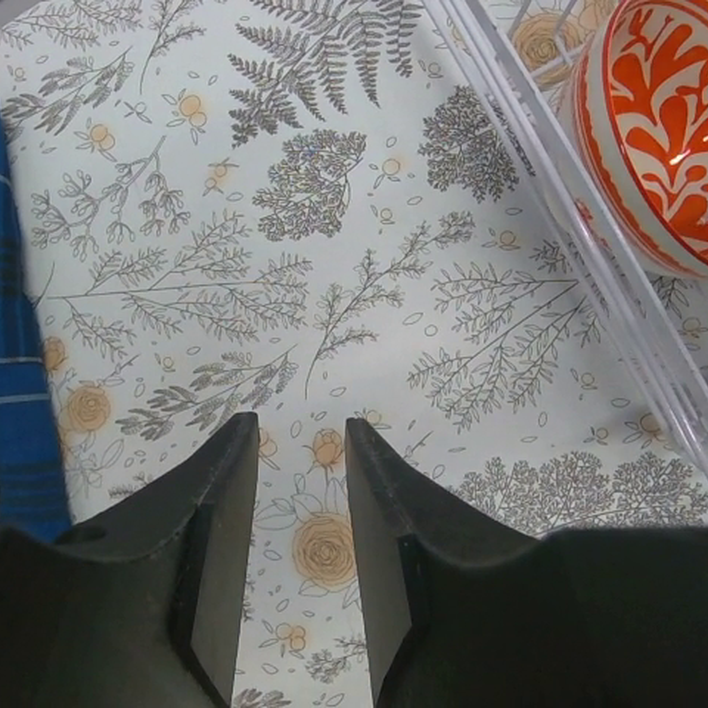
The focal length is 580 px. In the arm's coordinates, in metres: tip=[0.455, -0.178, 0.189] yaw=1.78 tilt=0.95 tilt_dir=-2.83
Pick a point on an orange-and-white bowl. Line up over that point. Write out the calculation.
Orange-and-white bowl: pixel (676, 111)
Going straight down, the gripper lands at: (348, 414)
Gap right in the picture ≈ 0.148 m
Gap up in the picture ≈ 0.132 m
Picture right, in the arm's axes = (cos(yaw), sin(yaw)) = (cos(1.78), sin(1.78)) = (-0.208, 0.978)
Picture up, in the arm's axes = (-sin(yaw), cos(yaw)) = (-0.978, -0.208)
Move = gap right * picture right + gap up * picture up = 0.148 * (-0.208, 0.978) + 0.132 * (-0.978, -0.208) = (-0.160, 0.117) m
Goal = tip + move = (0.455, -0.178) + (-0.160, 0.117) = (0.295, -0.061) m
Length of the move = sqrt((-0.160)^2 + 0.117^2) = 0.198 m
Lined up before moving (within 0.02 m)? 0.198 >= 0.02, so no
